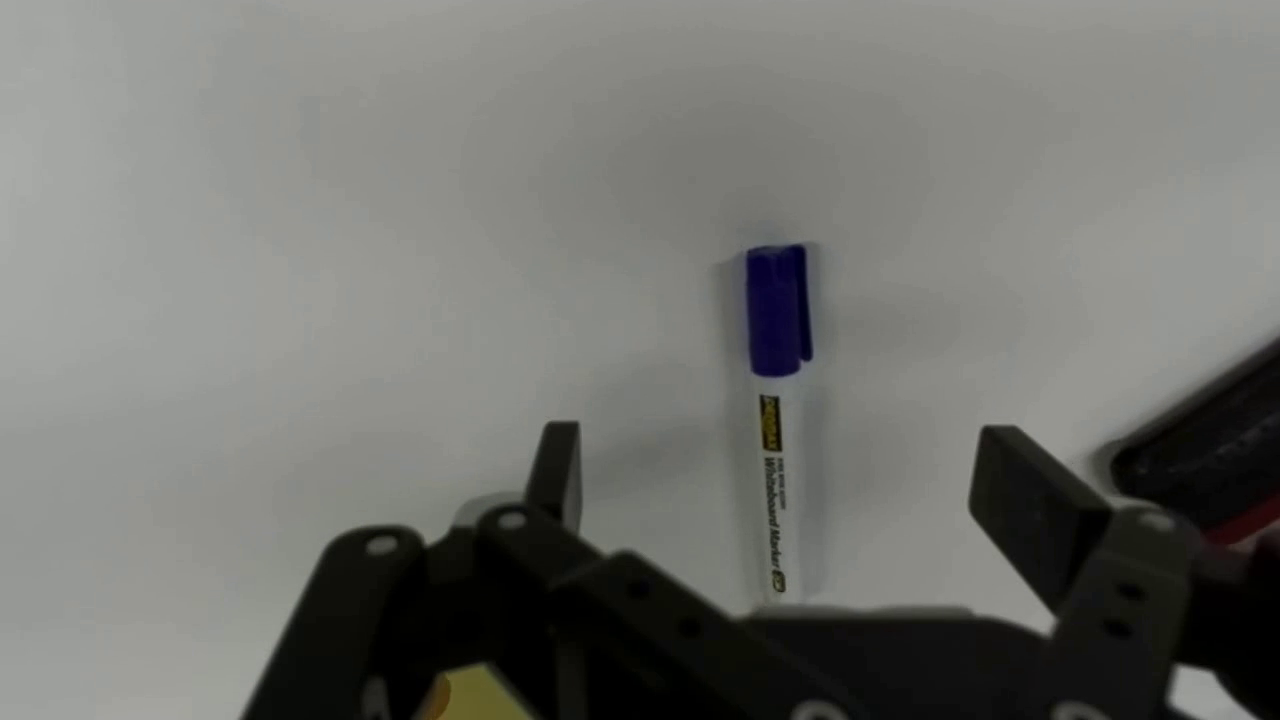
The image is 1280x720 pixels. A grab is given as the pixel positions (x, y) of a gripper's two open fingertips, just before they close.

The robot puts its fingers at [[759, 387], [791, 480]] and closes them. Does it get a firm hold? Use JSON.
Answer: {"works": false, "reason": "too_narrow"}

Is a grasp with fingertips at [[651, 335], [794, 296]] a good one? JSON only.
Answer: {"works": false, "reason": "finger_hits_object"}

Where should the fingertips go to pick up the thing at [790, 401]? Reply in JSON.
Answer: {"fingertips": [[720, 442], [831, 428]]}

